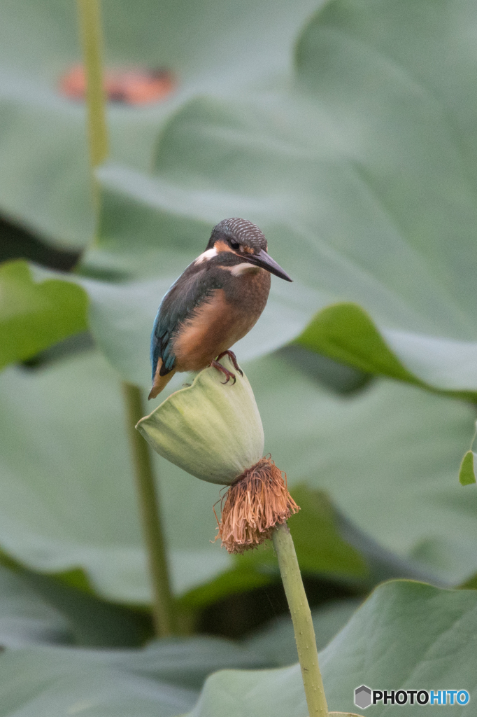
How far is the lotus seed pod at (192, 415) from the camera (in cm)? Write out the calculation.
Endpoints: (154, 450), (246, 376)
Actual size ≈ 7.1 cm
Size in pixels = √((246 − 154)² + (450 − 376)²) = 118 px
Focal length ≈ 12460 px
Depth = focal length × actual size / size in pixels = 12460 × 7.1 / 118 = 749.7 cm
